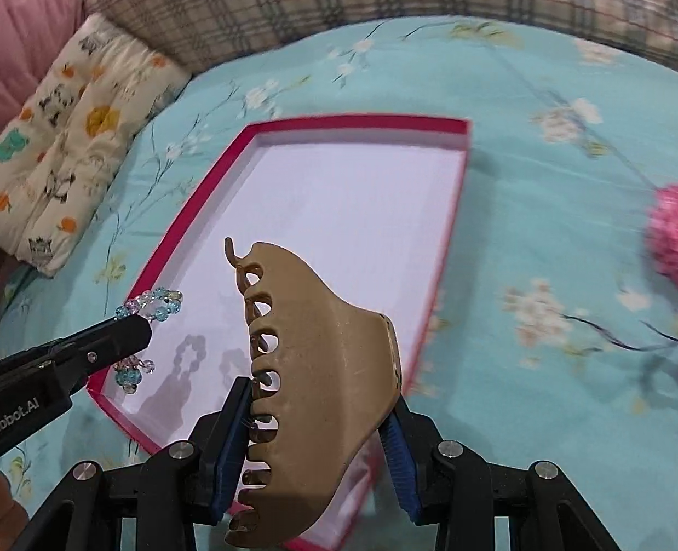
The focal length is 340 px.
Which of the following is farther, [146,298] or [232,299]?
[232,299]

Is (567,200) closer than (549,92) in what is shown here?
Yes

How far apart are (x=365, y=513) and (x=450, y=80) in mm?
342

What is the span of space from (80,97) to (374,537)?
2.244 ft

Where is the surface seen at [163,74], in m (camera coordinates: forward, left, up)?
(0.446, 0.289, 0.352)

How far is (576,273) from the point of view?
0.17 m

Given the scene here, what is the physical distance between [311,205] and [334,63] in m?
0.20

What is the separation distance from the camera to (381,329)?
0.360 ft

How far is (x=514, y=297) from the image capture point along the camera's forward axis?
177 millimetres

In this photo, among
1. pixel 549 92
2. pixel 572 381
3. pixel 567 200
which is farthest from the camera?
pixel 549 92

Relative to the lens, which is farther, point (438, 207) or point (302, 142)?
point (302, 142)

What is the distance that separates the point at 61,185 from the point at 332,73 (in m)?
0.44

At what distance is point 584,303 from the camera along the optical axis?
0.533ft

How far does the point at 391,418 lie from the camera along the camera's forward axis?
3.84 inches

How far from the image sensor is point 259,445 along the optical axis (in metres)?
0.10

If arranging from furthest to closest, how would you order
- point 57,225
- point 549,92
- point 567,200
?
point 57,225
point 549,92
point 567,200

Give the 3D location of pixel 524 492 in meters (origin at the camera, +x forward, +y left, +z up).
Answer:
(0.062, -0.048, -0.052)

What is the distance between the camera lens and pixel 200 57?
0.45 m

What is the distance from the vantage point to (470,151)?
0.798 ft

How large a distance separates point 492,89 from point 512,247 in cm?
16.7

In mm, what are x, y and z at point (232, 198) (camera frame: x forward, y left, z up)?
(294, 97, 72)

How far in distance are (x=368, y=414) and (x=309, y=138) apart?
267 mm

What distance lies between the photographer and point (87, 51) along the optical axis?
1.171ft
